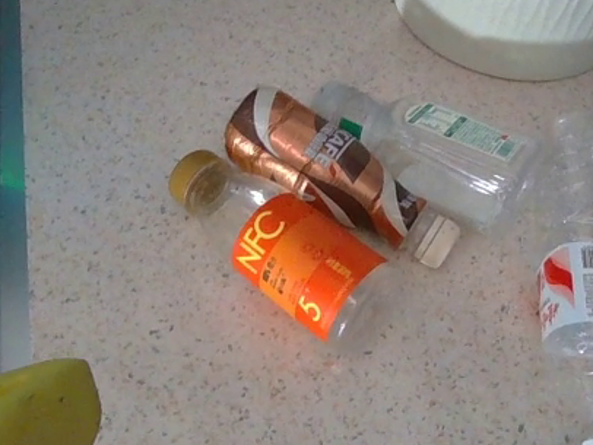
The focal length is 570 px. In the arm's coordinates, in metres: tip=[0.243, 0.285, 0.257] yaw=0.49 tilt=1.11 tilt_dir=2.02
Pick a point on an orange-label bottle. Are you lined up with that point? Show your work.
Orange-label bottle: pixel (298, 267)
Where the gripper would land if it went straight down: below the picture
Error right in the picture ≈ -0.025 m
Error up in the picture ≈ 0.119 m
Picture right, in the arm's axes = (cos(yaw), sin(yaw)) = (cos(0.49), sin(0.49)) = (0.882, 0.471)
Picture up, in the arm's axes = (-sin(yaw), cos(yaw)) = (-0.471, 0.882)
Move = error right · picture right + error up · picture up = -0.025 · (0.882, 0.471) + 0.119 · (-0.471, 0.882) = (-0.078, 0.093) m
Goal = tip + move = (0.243, 0.285) + (-0.078, 0.093) = (0.165, 0.378) m
Length of the move = √((-0.078)² + 0.093²) = 0.121 m
Lined up (within 0.02 m)? 0.121 ≥ 0.02, so no
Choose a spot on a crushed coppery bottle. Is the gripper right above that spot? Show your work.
Crushed coppery bottle: pixel (324, 164)
Where the gripper would land if it went straight down: below the picture
Error right in the picture ≈ -0.014 m
Error up in the picture ≈ 0.192 m
Picture right, in the arm's axes = (cos(yaw), sin(yaw)) = (cos(0.49), sin(0.49)) = (0.882, 0.471)
Picture up, in the arm's axes = (-sin(yaw), cos(yaw)) = (-0.471, 0.882)
Move = error right · picture right + error up · picture up = -0.014 · (0.882, 0.471) + 0.192 · (-0.471, 0.882) = (-0.103, 0.163) m
Goal = tip + move = (0.243, 0.285) + (-0.103, 0.163) = (0.140, 0.448) m
Length of the move = √((-0.103)² + 0.163²) = 0.193 m
Lined up (within 0.02 m)? 0.193 ≥ 0.02, so no
